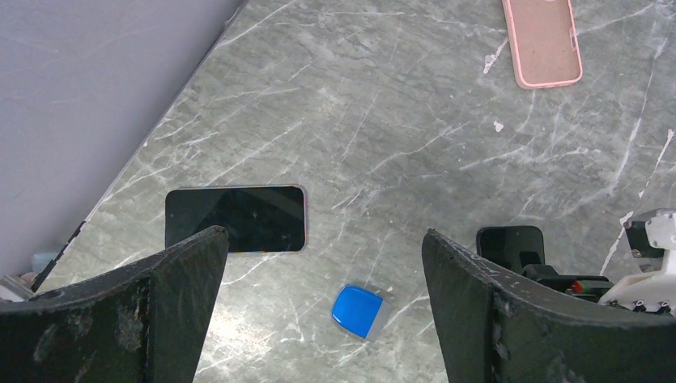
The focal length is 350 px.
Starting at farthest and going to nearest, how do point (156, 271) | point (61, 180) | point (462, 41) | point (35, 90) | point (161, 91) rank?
point (462, 41) → point (161, 91) → point (61, 180) → point (35, 90) → point (156, 271)

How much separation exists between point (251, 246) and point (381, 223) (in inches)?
5.59

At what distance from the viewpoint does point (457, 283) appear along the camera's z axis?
0.104 meters

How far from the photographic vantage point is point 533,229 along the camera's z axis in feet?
1.239

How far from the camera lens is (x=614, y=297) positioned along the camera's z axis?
0.797 ft

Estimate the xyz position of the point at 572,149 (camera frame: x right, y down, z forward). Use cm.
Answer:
(27.2, -4.9, 40.1)

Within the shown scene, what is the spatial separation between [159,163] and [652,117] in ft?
1.875

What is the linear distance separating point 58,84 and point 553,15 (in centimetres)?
52.0

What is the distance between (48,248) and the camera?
366 mm

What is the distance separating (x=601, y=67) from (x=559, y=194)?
16.7cm

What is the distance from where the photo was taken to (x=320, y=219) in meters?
0.380

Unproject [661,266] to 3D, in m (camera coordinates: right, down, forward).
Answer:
(0.210, 0.049, 0.224)

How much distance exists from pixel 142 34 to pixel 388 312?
1.173ft

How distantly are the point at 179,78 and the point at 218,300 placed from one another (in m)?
0.250

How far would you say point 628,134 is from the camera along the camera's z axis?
406mm

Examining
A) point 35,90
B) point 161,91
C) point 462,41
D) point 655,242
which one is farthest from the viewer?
point 462,41

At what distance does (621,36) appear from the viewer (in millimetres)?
422

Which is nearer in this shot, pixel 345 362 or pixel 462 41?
pixel 345 362

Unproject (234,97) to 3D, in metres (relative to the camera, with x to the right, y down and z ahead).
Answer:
(-0.117, -0.106, 0.393)

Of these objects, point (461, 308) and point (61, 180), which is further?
point (61, 180)

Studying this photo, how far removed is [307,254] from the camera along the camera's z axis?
1.228ft

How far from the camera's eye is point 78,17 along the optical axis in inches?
10.41
